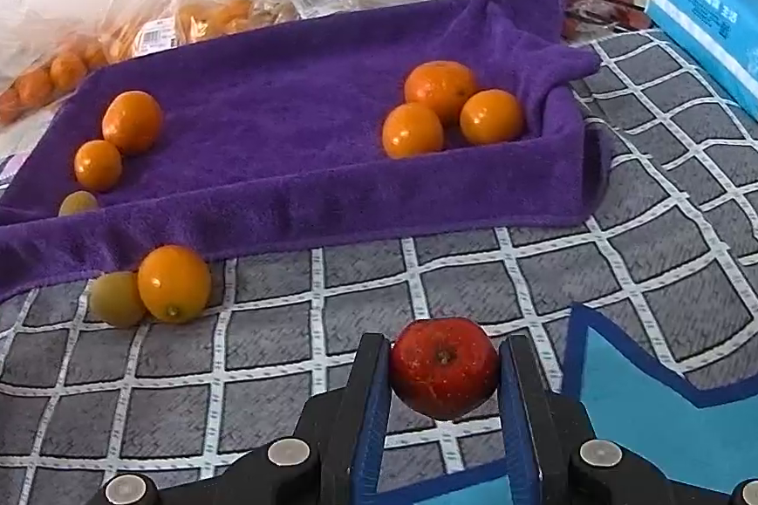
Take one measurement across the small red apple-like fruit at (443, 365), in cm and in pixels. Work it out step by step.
Real span ≈ 2.2 cm
Edges: (443, 319), (443, 419)
Apparent span = 419 − 319 = 100 px
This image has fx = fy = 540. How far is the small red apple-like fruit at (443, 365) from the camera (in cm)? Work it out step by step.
Depth = focal length × real span ÷ apparent span = 540 × 2.2 ÷ 100 = 11.9 cm
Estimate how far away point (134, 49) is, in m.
0.432
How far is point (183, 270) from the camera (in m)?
0.207
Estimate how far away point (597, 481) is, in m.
0.071
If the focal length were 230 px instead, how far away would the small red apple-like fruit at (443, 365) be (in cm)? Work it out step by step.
Depth = focal length × real span ÷ apparent span = 230 × 2.2 ÷ 100 = 5.1 cm
